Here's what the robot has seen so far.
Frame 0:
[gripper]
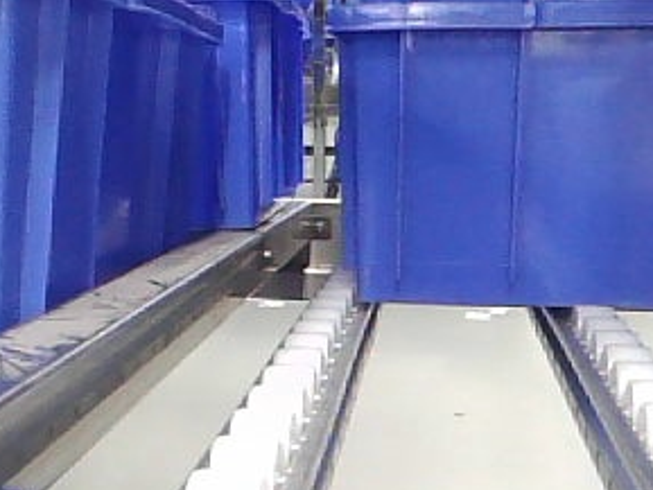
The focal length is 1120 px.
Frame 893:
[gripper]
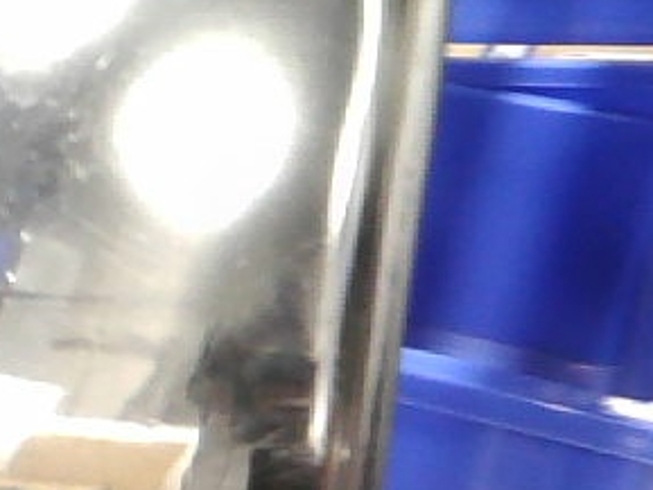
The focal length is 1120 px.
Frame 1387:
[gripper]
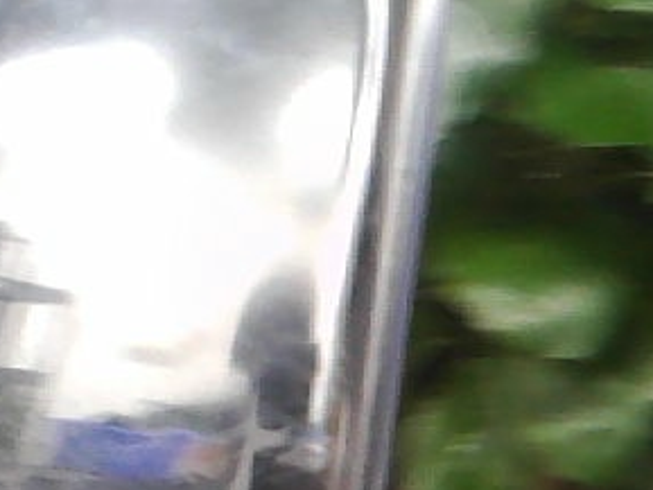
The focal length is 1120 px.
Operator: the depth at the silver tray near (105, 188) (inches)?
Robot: approximately 5.9 inches
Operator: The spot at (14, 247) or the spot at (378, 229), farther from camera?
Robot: the spot at (14, 247)
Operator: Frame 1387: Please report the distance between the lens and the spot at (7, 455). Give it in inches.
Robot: approximately 6.2 inches
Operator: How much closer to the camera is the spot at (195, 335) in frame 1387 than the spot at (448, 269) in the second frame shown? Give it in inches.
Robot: 28.0 inches
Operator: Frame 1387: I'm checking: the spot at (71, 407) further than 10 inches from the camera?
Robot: no
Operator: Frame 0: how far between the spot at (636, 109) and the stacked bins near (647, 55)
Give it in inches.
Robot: approximately 1.2 inches
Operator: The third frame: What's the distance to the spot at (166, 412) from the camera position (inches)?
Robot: approximately 5.9 inches
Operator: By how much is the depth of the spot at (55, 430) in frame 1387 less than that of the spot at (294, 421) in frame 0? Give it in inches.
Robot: 10.2 inches
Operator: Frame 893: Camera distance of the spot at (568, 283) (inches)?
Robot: approximately 32.2 inches
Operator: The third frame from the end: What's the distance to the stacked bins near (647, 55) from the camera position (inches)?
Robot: approximately 24.1 inches
